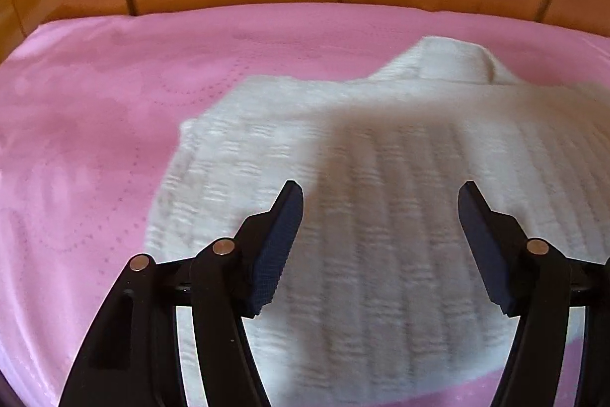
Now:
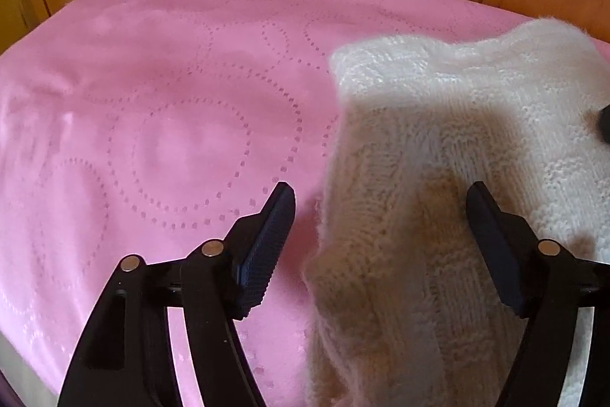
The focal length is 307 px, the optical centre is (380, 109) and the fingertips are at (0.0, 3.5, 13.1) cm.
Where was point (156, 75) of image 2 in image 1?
[54, 129]
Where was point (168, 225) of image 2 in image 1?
[59, 251]
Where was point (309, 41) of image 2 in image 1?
[160, 79]
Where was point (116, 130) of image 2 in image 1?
[29, 180]
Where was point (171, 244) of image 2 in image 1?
[62, 266]
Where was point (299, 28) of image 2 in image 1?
[160, 66]
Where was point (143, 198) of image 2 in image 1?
[45, 233]
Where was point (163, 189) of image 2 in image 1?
[55, 224]
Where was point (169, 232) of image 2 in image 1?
[60, 257]
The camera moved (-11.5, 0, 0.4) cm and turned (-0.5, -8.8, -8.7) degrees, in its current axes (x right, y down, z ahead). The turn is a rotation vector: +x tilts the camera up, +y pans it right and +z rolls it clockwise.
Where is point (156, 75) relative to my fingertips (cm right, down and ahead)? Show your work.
Match in image 1: (54, 129)
Lens distortion: too large to triangulate
Depth by eye ≈ 24.9 cm
Right of the camera ≈ -22.7 cm
Down from the camera ≈ -3.5 cm
From the fingertips = (right, down, depth) - fingertips = (-22.7, -3.5, 24.9) - (0.0, 3.5, 13.1) = (-22.7, -7.0, 11.8) cm
Is that point where the fingertips would close? no
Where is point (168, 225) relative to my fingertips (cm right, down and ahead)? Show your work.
Match in image 1: (59, 251)
Lens distortion: too large to triangulate
Depth by eye ≈ 14.9 cm
Right of the camera ≈ -13.4 cm
Down from the camera ≈ 7.3 cm
From the fingertips = (right, down, depth) - fingertips = (-13.4, 7.3, 14.9) - (0.0, 3.5, 13.1) = (-13.4, 3.8, 1.8) cm
Is that point where the fingertips would close? no
